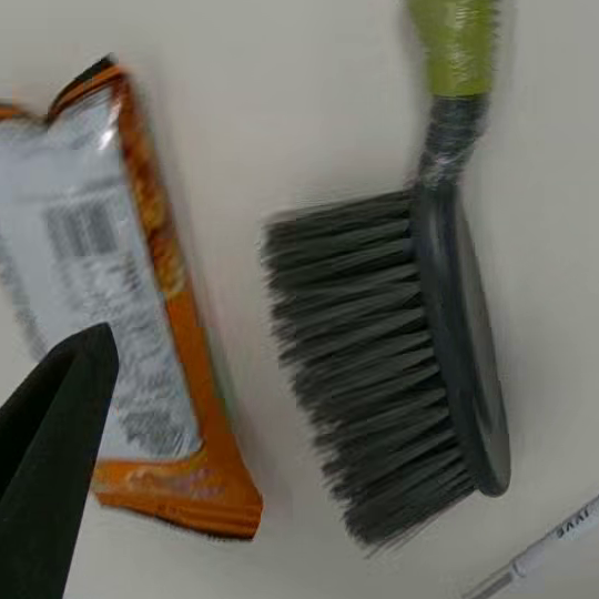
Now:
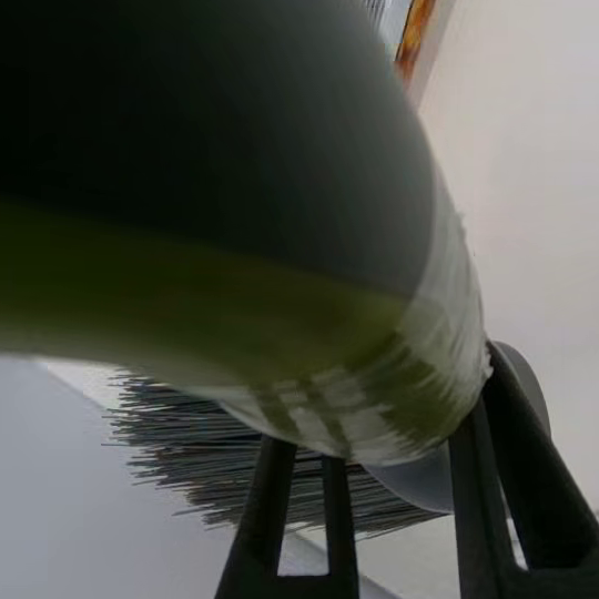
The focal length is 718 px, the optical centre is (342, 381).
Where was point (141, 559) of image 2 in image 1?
out of view
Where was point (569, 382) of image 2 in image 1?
hidden
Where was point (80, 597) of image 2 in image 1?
out of view
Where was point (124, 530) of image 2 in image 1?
out of view
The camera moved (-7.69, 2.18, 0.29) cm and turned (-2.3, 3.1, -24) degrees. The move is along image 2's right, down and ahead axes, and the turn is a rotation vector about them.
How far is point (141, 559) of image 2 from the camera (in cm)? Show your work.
Same point in image 1: out of view, so can't triangulate
Depth: about 40.1 cm
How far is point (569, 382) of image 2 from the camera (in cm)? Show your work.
Same point in image 1: hidden, so can't triangulate
Depth: about 32.2 cm
